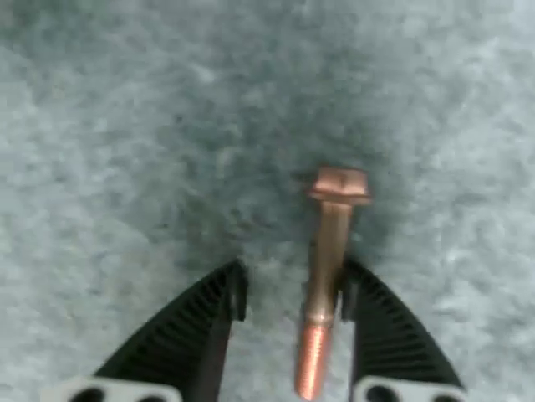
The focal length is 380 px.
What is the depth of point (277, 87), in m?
0.111
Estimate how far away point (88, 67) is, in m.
0.111
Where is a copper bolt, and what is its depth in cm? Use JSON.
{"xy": [340, 188], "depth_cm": 10.5}
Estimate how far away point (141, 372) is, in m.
0.079
